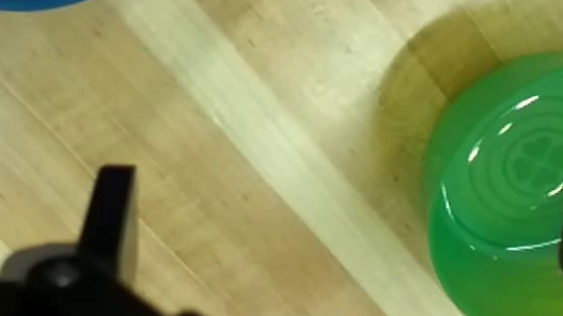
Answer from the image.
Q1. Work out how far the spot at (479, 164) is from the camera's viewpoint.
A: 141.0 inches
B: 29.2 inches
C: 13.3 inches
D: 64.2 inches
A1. C

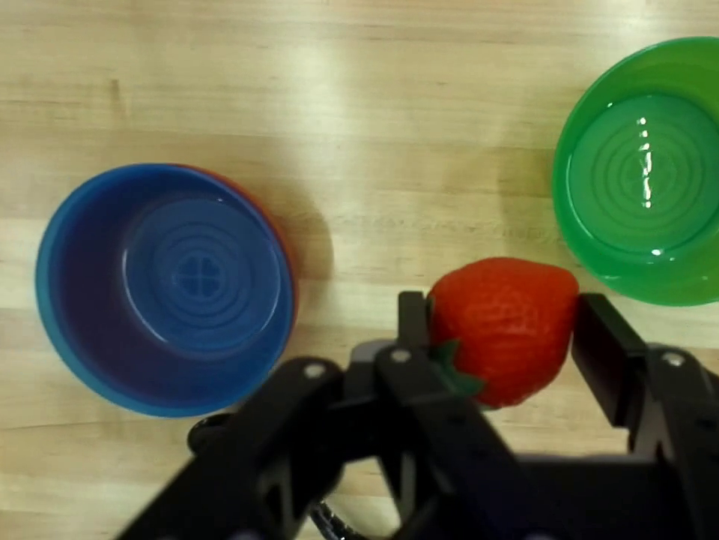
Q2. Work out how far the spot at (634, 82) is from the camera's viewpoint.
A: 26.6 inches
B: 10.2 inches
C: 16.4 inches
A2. B

